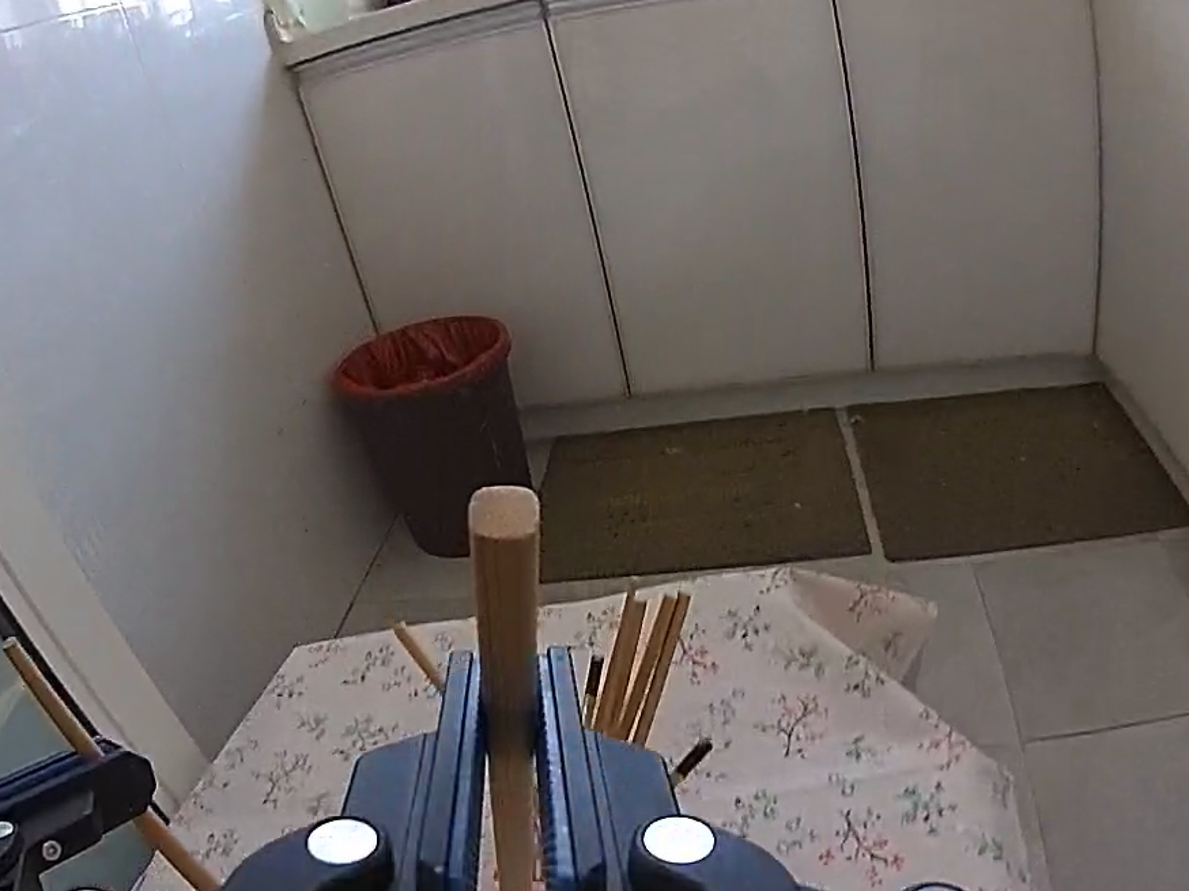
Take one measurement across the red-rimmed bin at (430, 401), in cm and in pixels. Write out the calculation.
Physical size ≈ 22.5 cm
Edges: (374, 468), (514, 402)
Size in the image = sqrt((514 - 374)^2 + (468 - 402)^2) = 155 px
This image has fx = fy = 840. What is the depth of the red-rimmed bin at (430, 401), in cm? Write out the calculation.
Depth = focal length * physical size / size in the image = 840 * 22.5 / 155 = 121.9 cm
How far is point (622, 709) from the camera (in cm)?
43.3
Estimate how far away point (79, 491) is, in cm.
73.9
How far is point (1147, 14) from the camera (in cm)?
69.8
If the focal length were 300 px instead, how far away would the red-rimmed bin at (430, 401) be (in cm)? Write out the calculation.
Depth = focal length * physical size / size in the image = 300 * 22.5 / 155 = 43.5 cm
